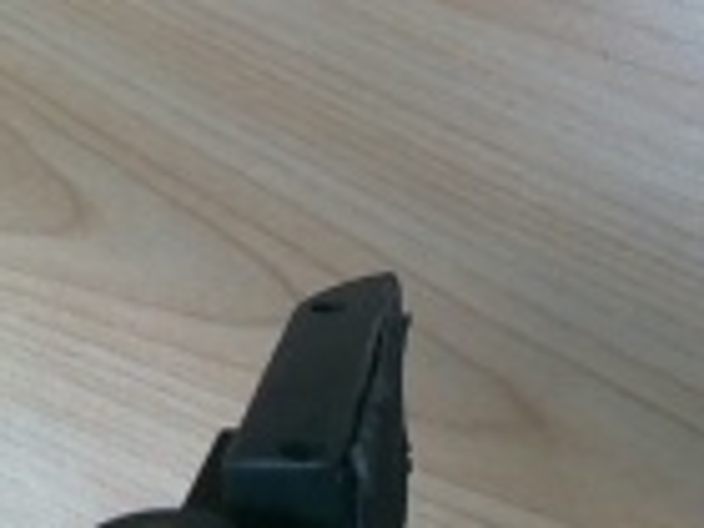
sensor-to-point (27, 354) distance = 7.0 inches
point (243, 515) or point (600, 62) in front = Point (243, 515)
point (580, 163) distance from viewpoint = 6.7 inches
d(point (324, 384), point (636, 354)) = 3.6 inches
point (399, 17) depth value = 7.1 inches
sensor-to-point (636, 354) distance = 6.5 inches
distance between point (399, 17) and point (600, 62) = 1.3 inches
